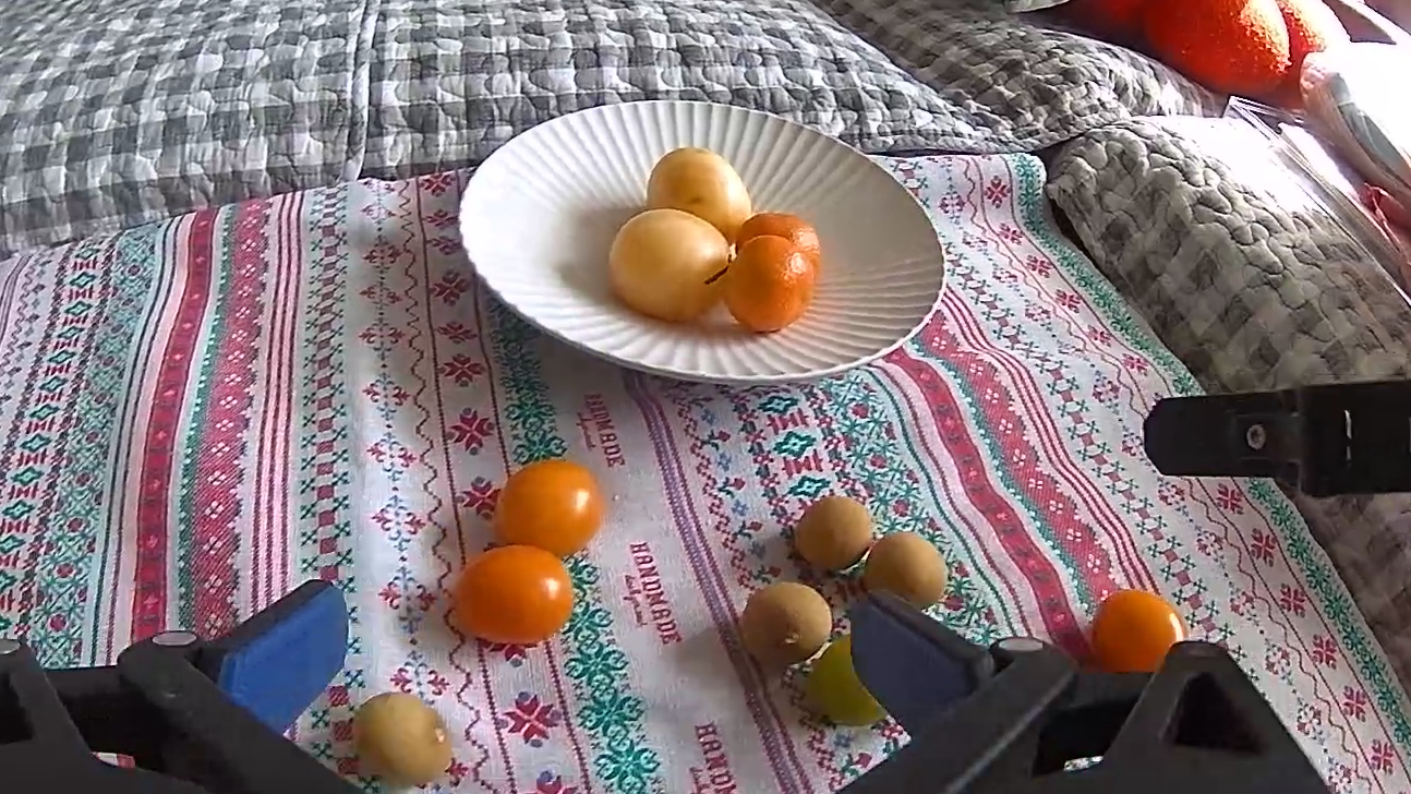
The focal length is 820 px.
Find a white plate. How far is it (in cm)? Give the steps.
Position in the image: (547, 203)
Endpoints: (460, 216), (944, 266)
Apparent size = sqrt((944 - 460)^2 + (266 - 216)^2) = 487 px
Actual size ≈ 20.6 cm
Depth = focal length * actual size / apparent size = 820 * 20.6 / 487 = 34.7 cm
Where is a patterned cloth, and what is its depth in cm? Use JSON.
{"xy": [81, 449], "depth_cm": 28.2}
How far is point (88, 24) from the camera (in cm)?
48.3
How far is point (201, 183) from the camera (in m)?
0.38
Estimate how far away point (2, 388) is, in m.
0.30
